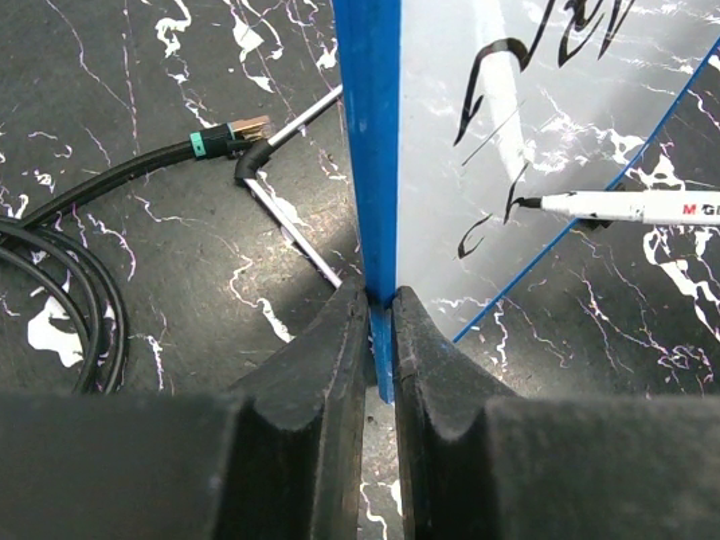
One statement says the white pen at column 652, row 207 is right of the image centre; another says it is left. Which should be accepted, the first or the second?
The first
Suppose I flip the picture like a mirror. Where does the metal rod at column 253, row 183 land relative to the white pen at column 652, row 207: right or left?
Right
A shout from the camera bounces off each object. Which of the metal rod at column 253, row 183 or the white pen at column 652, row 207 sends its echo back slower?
The metal rod
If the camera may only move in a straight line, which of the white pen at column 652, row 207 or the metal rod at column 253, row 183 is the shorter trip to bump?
The white pen
